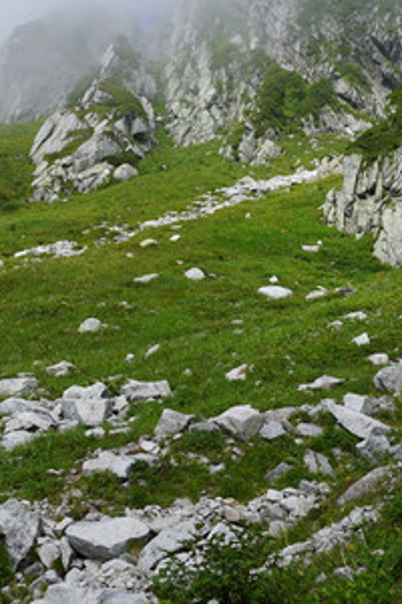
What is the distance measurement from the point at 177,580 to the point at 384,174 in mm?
46987

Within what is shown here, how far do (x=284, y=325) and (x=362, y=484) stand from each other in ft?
52.3

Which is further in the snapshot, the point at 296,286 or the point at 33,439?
the point at 296,286

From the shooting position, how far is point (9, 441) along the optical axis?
1745cm

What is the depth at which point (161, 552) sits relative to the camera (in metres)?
11.7

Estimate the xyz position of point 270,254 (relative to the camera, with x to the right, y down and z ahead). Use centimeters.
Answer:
(600, -440, 5023)

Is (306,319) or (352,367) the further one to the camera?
(306,319)

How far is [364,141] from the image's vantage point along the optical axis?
5815cm

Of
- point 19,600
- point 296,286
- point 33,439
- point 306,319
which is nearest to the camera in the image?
point 19,600

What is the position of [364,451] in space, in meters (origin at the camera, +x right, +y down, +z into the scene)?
(3.65, 3.06, 13.98)

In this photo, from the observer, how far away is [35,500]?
14322mm

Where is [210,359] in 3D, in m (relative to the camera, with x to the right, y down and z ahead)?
(0.42, 1.90, 23.98)

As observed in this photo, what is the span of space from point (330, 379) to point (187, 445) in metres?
4.78

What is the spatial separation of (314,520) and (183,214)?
67.9 metres

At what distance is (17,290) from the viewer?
137 feet

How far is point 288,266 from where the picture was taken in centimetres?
4515

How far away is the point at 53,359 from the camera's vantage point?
2747 cm

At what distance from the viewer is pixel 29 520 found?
13049 mm

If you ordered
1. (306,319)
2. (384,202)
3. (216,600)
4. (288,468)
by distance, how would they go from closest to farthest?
1. (216,600)
2. (288,468)
3. (306,319)
4. (384,202)

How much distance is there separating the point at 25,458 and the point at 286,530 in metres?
7.46

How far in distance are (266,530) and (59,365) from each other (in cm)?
1496

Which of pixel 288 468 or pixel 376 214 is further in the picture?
pixel 376 214

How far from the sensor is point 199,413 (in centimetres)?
1778
